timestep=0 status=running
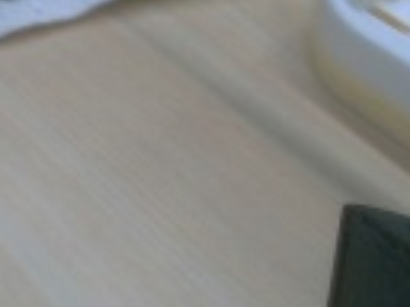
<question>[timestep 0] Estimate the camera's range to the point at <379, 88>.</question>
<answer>The estimated depth of the point at <379, 88> from the camera is 21.6 cm.</answer>
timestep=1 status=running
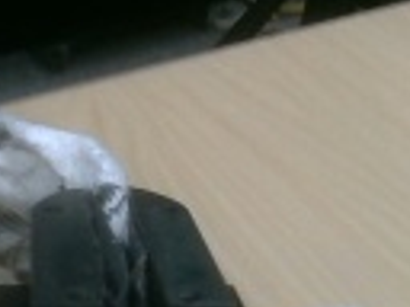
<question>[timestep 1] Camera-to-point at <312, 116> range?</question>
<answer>Relative to the camera, the point at <312, 116> sits at a depth of 44.9 cm.</answer>
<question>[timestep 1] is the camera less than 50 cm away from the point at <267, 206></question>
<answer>Yes</answer>
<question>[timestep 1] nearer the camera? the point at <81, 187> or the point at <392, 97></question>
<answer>Comparing the point at <81, 187> with the point at <392, 97>, the nearer to the camera is the point at <81, 187>.</answer>
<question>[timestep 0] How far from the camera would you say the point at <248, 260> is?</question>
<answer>The distance between the lens and the point at <248, 260> is 18.6 cm.</answer>
